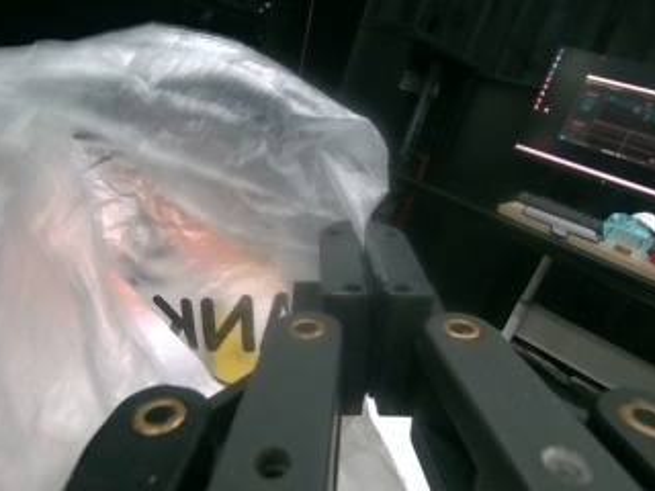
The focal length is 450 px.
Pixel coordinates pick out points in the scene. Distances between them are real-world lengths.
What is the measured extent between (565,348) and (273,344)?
1.793 meters

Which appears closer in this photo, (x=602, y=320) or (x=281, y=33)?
(x=602, y=320)

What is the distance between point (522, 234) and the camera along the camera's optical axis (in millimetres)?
1087

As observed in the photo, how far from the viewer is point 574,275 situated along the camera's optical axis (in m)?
1.543

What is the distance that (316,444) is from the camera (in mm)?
51

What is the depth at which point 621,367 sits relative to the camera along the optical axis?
4.937ft

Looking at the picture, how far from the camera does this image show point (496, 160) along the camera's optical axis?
1.877 m

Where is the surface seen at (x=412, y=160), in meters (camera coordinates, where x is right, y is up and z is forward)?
(0.408, 0.408, 2.143)

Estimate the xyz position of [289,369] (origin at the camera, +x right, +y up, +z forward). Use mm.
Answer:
(-5, -17, 63)

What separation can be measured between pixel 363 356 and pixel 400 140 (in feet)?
6.835

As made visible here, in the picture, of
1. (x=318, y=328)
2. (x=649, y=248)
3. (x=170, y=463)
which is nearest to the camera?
(x=170, y=463)

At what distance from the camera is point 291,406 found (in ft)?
0.184

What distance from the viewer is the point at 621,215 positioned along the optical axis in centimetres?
124.0

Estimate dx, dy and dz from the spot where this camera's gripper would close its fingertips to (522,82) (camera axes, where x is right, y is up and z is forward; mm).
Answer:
(779, 662, 1677)

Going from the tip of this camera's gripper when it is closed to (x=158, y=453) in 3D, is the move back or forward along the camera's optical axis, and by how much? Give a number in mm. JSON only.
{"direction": "back", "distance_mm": 61}

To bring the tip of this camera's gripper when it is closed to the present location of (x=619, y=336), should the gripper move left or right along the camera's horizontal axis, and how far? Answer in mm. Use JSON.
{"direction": "right", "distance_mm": 976}

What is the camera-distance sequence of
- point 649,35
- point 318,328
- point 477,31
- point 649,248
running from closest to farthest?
point 318,328 < point 649,248 < point 649,35 < point 477,31

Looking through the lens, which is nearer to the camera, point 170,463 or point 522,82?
point 170,463

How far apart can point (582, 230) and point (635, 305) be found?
44.4cm

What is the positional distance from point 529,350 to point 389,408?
1.945 meters

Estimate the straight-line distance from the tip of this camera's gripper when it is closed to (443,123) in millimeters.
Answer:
2118

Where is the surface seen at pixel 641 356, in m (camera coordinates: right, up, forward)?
(1.039, -0.369, 1.472)

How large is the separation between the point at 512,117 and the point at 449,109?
0.323 m

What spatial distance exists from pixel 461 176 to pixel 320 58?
0.846 meters

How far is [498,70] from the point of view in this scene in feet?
6.334

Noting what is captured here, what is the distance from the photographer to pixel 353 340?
82 millimetres
